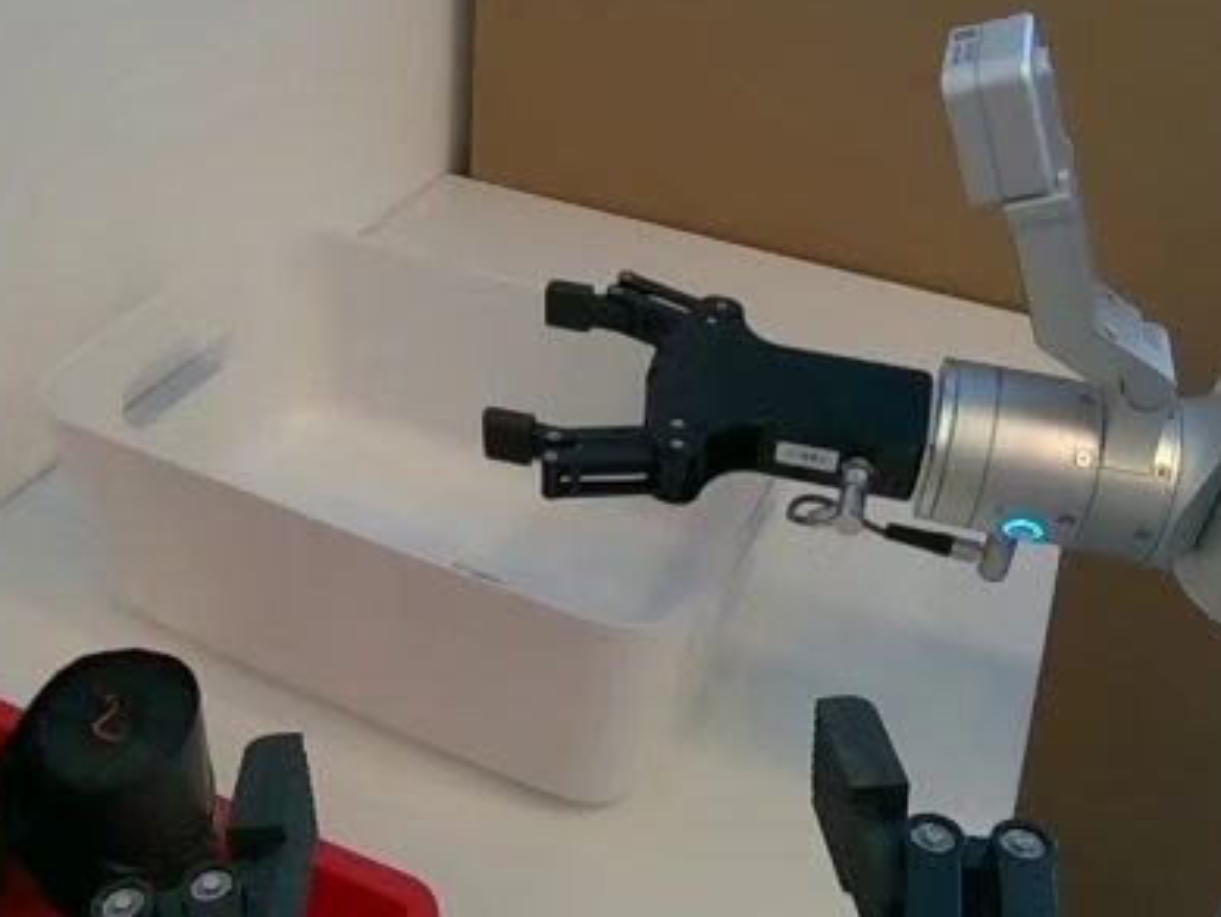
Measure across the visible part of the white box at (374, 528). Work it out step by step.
Actual size ≈ 21.6 cm
Edge pixels: (305, 691), (481, 276)
Size in the image = √((481 − 305)² + (691 − 276)²) = 451 px
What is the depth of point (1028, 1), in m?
0.746
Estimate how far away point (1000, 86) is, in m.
0.344
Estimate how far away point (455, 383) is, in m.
0.646
